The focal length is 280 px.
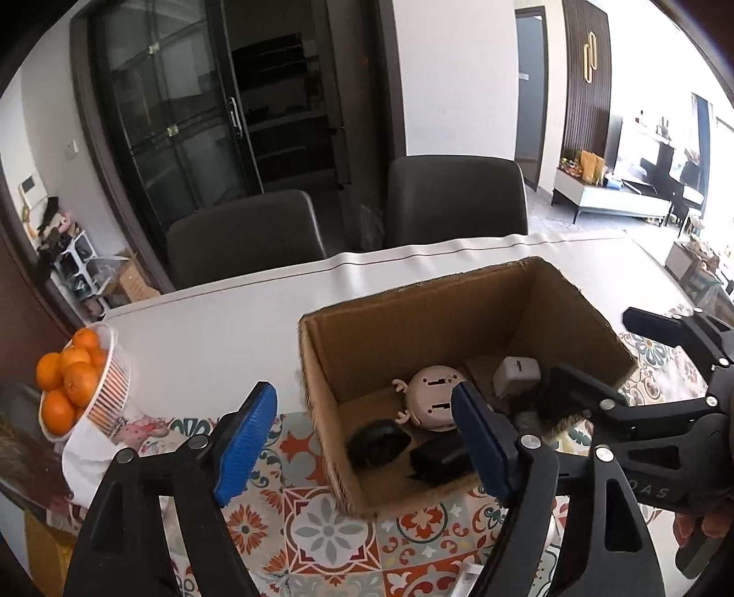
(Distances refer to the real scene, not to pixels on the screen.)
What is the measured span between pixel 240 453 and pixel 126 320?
65.0cm

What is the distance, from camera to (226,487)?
6.2 cm

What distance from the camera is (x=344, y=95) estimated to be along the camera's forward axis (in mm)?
1091

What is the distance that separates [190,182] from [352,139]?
883 millimetres

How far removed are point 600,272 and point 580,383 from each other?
0.514 m

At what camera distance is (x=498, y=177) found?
61.6 centimetres

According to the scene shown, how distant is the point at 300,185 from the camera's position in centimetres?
278.1

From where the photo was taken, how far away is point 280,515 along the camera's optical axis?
23.1 centimetres

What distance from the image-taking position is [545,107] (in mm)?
1729

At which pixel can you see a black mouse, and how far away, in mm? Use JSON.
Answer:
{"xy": [377, 443], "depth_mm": 232}

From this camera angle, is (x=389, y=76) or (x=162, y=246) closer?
(x=389, y=76)

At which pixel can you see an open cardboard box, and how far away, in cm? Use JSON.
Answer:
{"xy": [395, 294], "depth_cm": 22.3}

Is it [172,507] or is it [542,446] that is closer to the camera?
[542,446]

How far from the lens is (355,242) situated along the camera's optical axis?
5.785ft

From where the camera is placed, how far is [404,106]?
3.203ft

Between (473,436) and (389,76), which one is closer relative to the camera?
(473,436)

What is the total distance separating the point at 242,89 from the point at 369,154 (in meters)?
2.306

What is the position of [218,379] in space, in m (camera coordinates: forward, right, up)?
(0.360, -0.209, -0.097)

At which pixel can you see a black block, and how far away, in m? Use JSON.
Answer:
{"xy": [441, 457], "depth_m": 0.216}

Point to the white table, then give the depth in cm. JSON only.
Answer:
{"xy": [207, 322], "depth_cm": 44.5}

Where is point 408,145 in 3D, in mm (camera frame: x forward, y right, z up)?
(1118, 206, 760)

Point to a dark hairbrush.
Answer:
(546,404)

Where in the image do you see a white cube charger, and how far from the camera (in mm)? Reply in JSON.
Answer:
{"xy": [516, 374], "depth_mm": 257}
